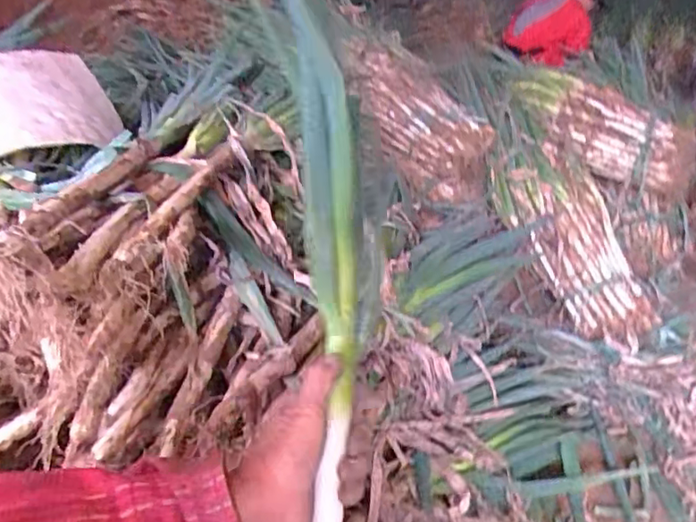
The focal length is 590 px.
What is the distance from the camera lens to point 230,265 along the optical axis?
0.764m

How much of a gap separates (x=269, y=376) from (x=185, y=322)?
14.0 centimetres

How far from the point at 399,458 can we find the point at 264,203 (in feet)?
1.291

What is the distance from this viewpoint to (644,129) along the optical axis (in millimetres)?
1434

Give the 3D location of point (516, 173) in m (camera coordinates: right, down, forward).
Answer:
(0.410, -0.212, 1.416)

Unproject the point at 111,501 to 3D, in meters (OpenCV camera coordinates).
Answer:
(-0.130, 0.133, 0.340)

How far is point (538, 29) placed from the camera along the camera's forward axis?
259.9cm

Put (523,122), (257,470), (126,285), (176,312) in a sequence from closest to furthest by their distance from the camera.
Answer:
(257,470), (126,285), (176,312), (523,122)

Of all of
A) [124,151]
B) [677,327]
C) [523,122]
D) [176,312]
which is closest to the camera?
[176,312]

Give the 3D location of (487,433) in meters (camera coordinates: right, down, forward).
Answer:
(0.208, 0.257, 0.876)

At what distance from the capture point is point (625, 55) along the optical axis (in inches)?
71.16

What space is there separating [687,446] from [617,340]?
29.2 cm

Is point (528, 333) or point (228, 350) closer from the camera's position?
point (228, 350)

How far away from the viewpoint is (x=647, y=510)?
92.8 centimetres

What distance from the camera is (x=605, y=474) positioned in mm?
960

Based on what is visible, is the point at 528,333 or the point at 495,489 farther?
the point at 528,333

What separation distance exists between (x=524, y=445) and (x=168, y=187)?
618 millimetres

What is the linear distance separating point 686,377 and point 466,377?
56.9 centimetres

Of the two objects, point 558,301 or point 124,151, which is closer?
point 124,151

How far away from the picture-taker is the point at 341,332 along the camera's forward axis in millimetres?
455

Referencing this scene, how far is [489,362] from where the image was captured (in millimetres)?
1012

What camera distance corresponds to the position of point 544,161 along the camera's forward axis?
4.850 feet

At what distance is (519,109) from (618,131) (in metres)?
0.262
